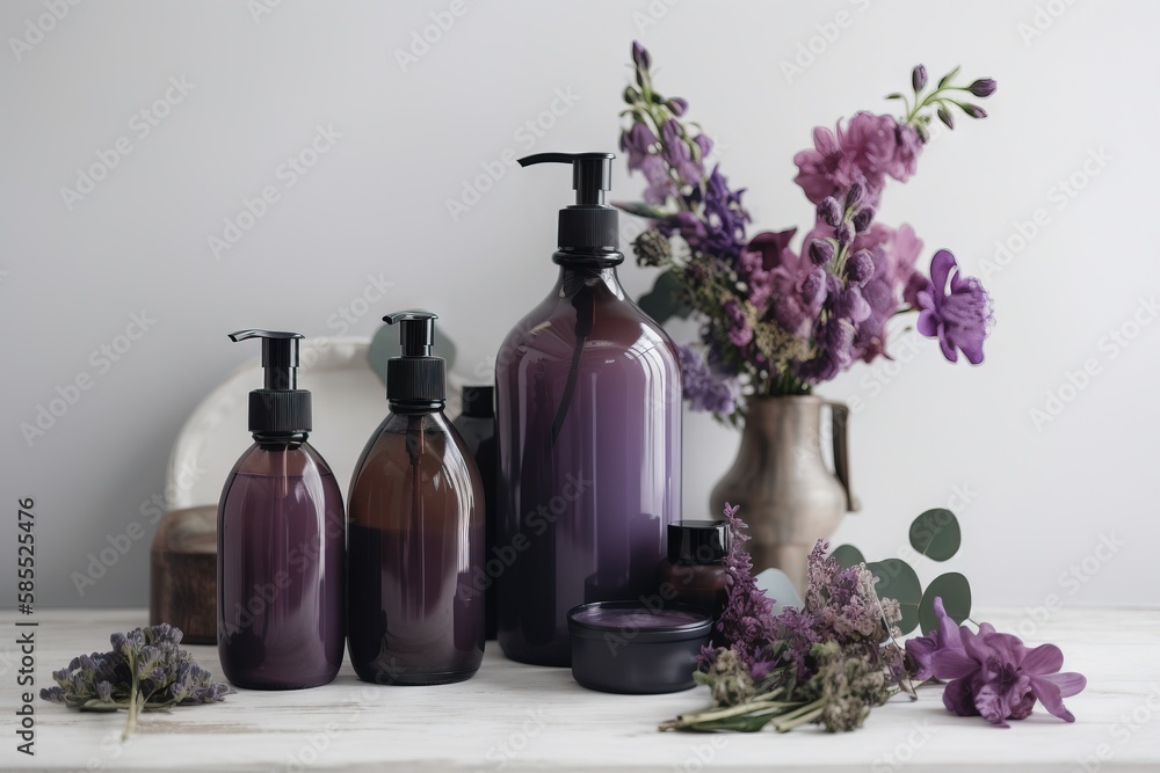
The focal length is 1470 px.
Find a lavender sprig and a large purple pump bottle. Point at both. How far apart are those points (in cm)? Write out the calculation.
Lavender sprig: at (797, 651), depth ≈ 70.5 cm
Large purple pump bottle: at (581, 435), depth ≈ 77.4 cm
Difference across the image ≈ 14.5 cm
Depth difference = 77.4 − 70.5 = 6.9 cm
Total distance = √(difference across the image² + depth difference²) = √(14.5² + 6.9²) = 16.1 cm
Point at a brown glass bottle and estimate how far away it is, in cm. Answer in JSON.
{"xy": [417, 534], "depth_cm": 72.9}
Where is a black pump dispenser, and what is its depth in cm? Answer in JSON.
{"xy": [277, 387], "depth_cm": 72.4}
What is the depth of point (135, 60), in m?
0.945
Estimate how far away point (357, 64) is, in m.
0.956
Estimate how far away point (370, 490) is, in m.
0.738
